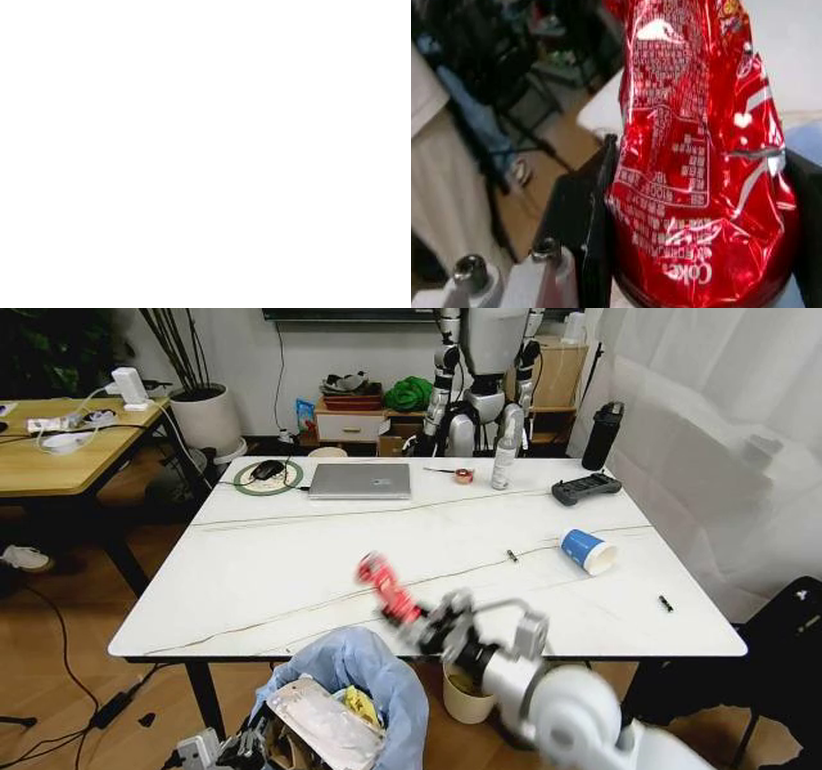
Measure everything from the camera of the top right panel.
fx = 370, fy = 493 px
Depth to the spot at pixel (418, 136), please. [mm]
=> Its depth is about 1033 millimetres.
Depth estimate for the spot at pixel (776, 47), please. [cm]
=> 49 centimetres, roughly.
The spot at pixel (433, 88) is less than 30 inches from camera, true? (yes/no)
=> no
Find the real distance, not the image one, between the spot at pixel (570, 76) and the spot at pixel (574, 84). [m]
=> Close to 0.07 metres.
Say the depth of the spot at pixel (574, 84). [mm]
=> The spot at pixel (574, 84) sits about 2941 millimetres away.
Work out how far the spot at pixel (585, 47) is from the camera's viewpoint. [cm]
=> About 233 centimetres from the camera.
